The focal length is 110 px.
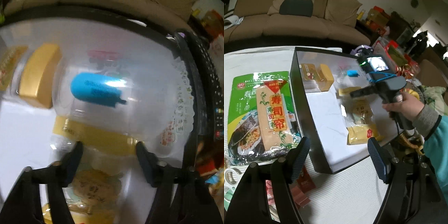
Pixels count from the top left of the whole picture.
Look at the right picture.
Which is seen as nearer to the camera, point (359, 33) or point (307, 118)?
point (307, 118)

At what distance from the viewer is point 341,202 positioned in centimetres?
21.0

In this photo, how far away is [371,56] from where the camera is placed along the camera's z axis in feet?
0.814

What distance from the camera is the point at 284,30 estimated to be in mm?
585

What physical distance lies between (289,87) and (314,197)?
31.9 cm

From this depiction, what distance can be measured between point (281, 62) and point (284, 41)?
563 millimetres

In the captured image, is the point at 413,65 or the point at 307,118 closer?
the point at 307,118

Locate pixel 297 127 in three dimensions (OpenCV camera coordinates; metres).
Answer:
(-0.102, 0.040, 0.266)

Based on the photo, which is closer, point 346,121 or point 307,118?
point 307,118

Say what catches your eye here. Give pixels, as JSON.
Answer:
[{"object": "box", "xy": [311, 110]}]

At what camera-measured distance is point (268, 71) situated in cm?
30.3

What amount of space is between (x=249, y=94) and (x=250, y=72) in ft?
0.338

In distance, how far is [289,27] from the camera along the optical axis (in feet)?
1.952

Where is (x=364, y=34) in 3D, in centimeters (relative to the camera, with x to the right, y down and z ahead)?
(39.2, -106.5, 114.7)

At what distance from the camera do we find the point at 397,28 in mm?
1416

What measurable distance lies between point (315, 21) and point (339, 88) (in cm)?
98.5

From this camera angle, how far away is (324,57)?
0.317 m

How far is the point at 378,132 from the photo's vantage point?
0.377m
